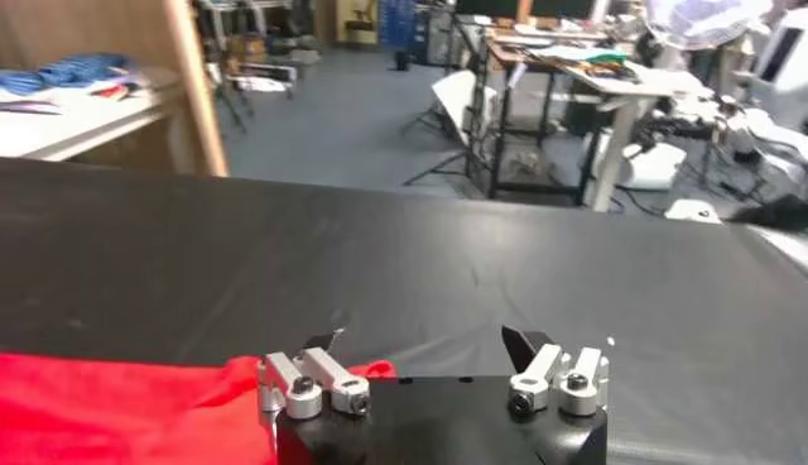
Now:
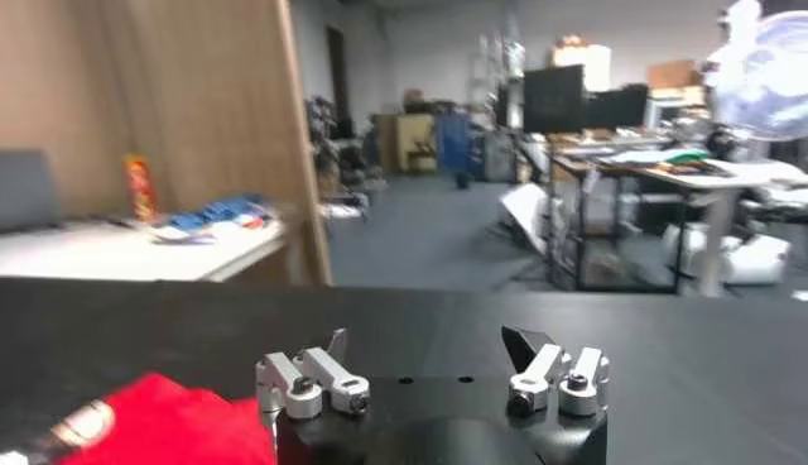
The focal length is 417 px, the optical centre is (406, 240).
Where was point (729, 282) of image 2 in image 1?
[627, 186]
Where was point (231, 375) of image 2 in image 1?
[11, 274]
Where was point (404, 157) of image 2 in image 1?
[342, 27]
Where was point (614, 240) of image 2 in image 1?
[540, 138]
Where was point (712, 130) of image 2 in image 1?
[645, 31]
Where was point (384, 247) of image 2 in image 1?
[307, 128]
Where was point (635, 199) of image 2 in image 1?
[567, 97]
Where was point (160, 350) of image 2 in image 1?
out of view
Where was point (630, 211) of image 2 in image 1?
[560, 110]
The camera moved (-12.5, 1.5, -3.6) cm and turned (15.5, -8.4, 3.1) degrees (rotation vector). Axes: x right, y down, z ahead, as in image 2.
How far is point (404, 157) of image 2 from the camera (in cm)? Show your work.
In image 1: (342, 27)
Lens distortion: small
With the camera's turn undone = (342, 27) rotated by (-15.5, 8.4, -3.1) degrees = (400, 158)
Shift in x = 400 − 404 = -4 px, too small to triangulate
Estimated depth ≈ 724.5 cm
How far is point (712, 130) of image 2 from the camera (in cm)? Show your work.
In image 1: (645, 31)
Lens distortion: small
With the camera's turn undone = (645, 31) rotated by (-15.5, 8.4, -3.1) degrees = (695, 132)
Shift in x = 695 − 712 = -17 px
Pixels from centre = 695 − 406 = 289 px
Depth = (focal length × move right − pixels from centre × move ahead) ÷ shift = (417 × (-12.5) − 289 × (-3.6)) ÷ (-17) = (-5212.5 − (-1040.4)) ÷ (-17) = -4172.1 ÷ (-17) = 245.4 cm
